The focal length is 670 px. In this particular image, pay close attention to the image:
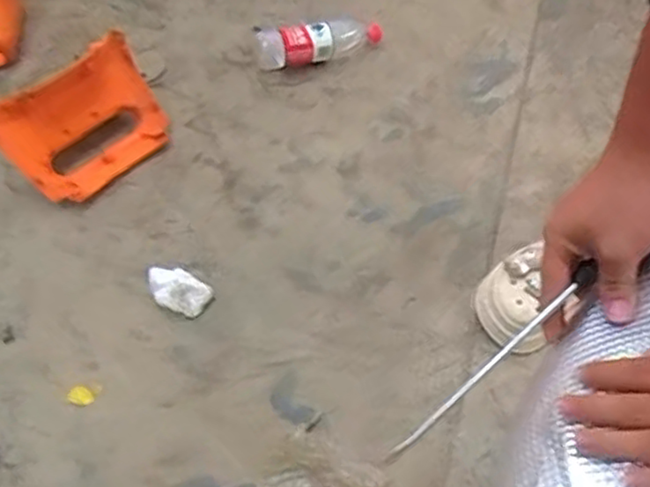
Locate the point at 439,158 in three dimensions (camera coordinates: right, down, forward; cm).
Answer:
(18.2, -13.4, 106.5)

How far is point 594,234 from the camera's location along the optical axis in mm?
472

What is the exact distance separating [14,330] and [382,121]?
624 millimetres

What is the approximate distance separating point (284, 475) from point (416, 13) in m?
0.85

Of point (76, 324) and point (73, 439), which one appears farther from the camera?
point (76, 324)

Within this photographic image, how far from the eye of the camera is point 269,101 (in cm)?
112.0

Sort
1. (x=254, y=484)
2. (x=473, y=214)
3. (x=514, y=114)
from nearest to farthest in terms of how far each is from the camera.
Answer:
(x=254, y=484)
(x=473, y=214)
(x=514, y=114)

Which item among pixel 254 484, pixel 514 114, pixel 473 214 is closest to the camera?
pixel 254 484

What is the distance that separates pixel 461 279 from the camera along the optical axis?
3.098 feet

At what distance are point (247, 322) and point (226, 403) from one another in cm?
11.3

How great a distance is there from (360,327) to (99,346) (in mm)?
343

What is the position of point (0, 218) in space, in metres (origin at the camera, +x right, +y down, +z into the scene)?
(-0.470, -0.036, 0.977)

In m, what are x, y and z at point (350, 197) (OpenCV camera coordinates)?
(0.039, -0.069, 1.013)

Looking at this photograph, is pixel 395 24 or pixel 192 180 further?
pixel 395 24

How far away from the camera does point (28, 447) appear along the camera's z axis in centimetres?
80.8

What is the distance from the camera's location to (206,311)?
0.91 meters

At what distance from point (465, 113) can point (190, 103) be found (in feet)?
1.50

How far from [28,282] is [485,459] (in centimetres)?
64.4

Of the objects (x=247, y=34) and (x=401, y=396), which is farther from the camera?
(x=247, y=34)

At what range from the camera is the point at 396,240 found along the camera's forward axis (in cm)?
97.7

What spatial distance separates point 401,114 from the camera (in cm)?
110.3

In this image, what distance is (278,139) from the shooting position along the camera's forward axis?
1073mm

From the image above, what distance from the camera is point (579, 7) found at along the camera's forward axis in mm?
1260
